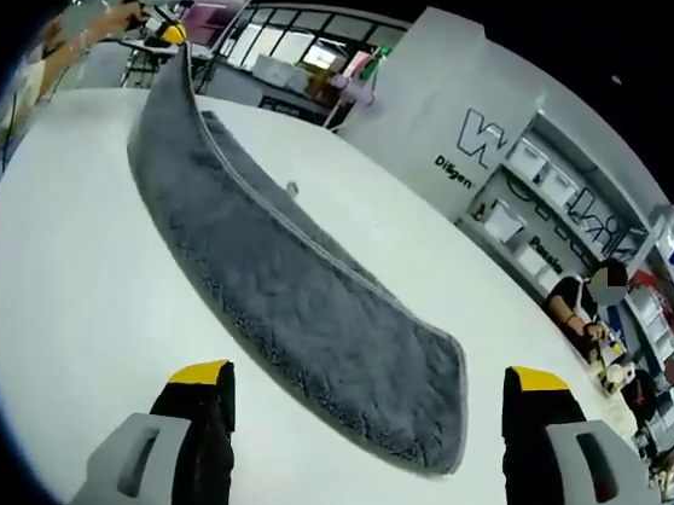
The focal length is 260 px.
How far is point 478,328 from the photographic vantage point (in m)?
0.357

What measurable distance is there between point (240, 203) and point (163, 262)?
0.415 ft

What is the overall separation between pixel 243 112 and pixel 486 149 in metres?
2.371

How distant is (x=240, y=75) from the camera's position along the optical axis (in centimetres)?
200.3

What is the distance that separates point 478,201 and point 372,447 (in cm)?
259.3

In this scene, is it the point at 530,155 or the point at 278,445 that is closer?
the point at 278,445

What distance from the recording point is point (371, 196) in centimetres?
60.1

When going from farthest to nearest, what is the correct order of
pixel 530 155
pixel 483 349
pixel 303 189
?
pixel 530 155 > pixel 303 189 > pixel 483 349

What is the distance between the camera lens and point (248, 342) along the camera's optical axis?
0.171 meters

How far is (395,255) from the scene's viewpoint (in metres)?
0.409

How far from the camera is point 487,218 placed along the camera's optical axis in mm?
1901

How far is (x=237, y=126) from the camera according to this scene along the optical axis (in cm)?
54.4

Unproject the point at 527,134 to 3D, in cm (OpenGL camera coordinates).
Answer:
(183.4, 118.2, -179.9)

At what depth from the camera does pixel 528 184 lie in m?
1.490

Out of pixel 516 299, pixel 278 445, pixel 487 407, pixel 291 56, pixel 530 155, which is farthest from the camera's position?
pixel 291 56

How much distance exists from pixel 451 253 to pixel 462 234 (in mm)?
308

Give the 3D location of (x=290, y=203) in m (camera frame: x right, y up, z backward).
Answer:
(-0.065, 0.068, -0.349)

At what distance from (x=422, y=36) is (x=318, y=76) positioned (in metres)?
1.298

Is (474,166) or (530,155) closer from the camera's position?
(530,155)

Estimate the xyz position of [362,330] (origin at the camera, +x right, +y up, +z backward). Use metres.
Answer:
(0.022, -0.070, -0.221)

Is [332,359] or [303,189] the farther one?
[303,189]

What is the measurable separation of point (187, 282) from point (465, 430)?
25.6 cm

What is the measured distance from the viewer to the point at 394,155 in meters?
2.604
